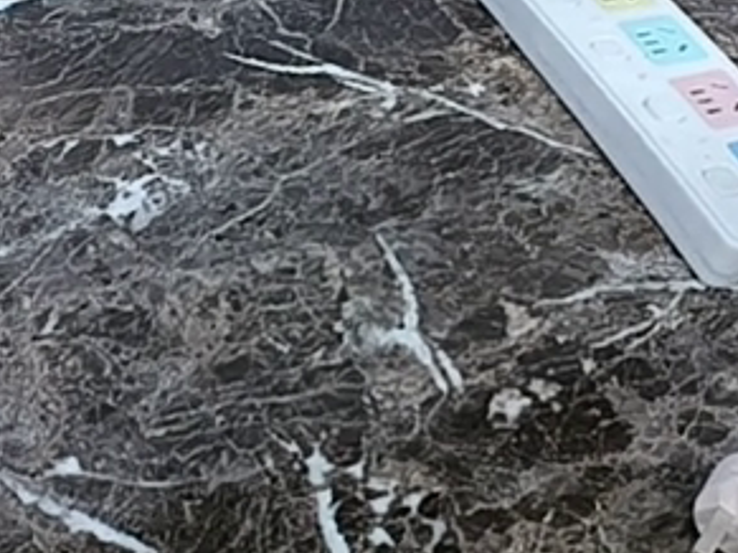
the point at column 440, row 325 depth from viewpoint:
12.0in.
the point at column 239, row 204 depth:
13.0in.
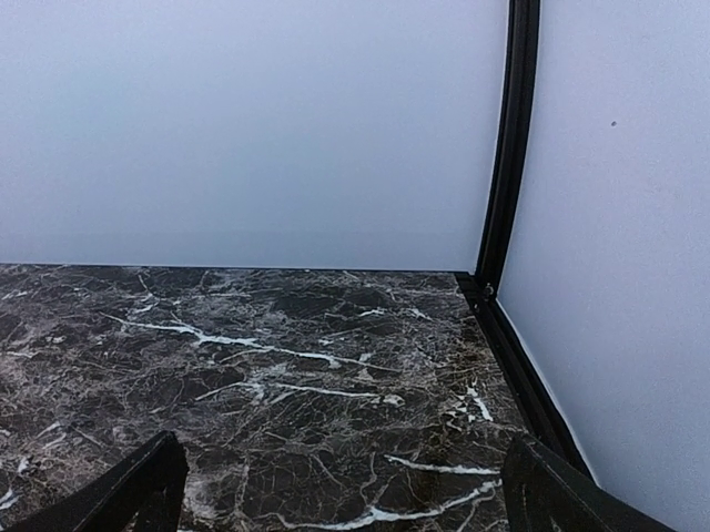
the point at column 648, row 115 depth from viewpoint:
8.3in.
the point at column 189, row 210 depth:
18.8in.
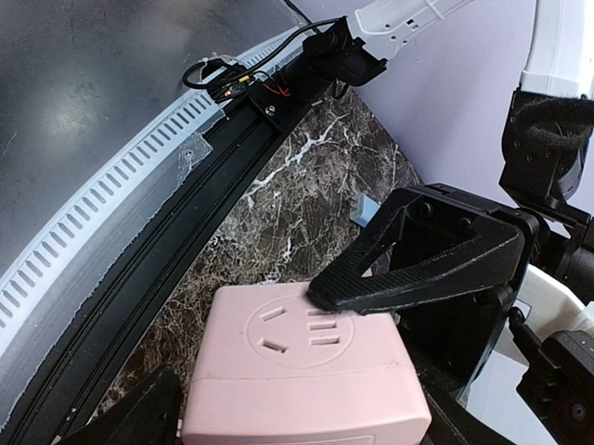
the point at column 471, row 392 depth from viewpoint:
24.5in.
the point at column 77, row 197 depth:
9.4in.
